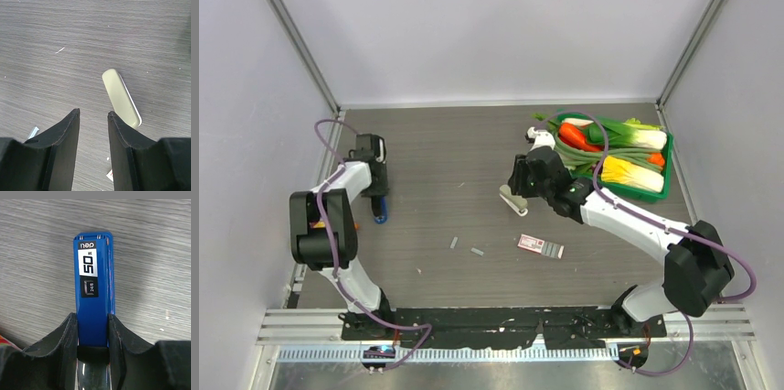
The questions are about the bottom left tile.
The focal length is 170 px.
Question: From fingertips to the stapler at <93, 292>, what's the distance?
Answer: about 0.034 m

